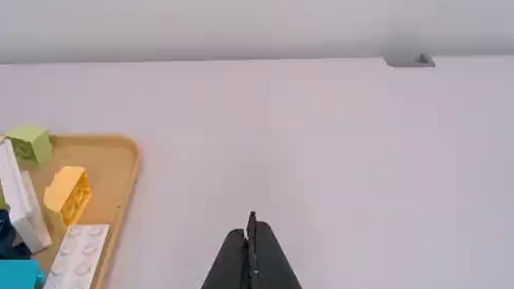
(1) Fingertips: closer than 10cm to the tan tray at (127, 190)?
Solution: no
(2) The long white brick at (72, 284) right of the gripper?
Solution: no
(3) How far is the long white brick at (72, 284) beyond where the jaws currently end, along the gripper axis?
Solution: 0.118m
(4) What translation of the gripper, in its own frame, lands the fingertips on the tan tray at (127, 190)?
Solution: left by 0.103m, down by 0.150m and forward by 0.207m
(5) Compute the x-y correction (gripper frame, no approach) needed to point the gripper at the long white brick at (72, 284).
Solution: left by 0.118m and down by 0.158m
